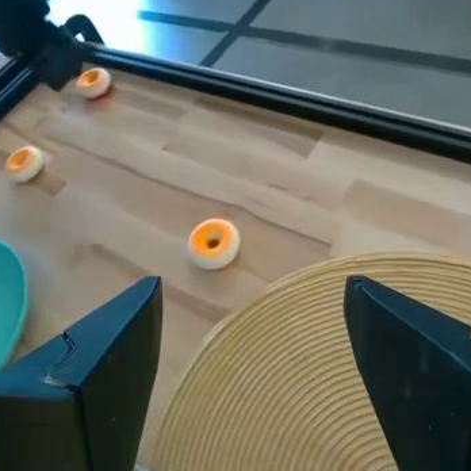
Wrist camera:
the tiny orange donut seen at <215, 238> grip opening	4.6 centimeters
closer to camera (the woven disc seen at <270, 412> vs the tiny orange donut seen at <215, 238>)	the woven disc
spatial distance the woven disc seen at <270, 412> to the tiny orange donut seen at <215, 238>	15.5 centimeters
